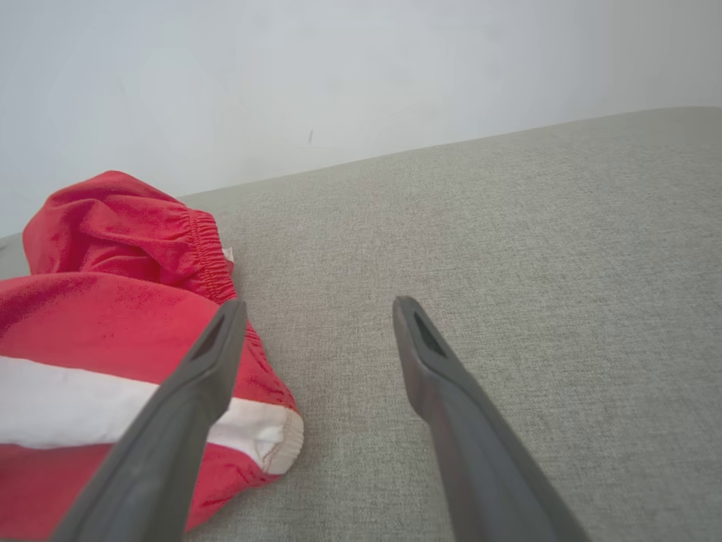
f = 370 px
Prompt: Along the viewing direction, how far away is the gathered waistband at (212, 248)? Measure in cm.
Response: 23

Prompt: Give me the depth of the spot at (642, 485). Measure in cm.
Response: 13

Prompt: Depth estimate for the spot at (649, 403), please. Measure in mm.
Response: 147

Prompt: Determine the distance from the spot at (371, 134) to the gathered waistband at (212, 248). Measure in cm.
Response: 43

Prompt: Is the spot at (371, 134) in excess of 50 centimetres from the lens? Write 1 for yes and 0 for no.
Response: 1

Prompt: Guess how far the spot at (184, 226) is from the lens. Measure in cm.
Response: 23

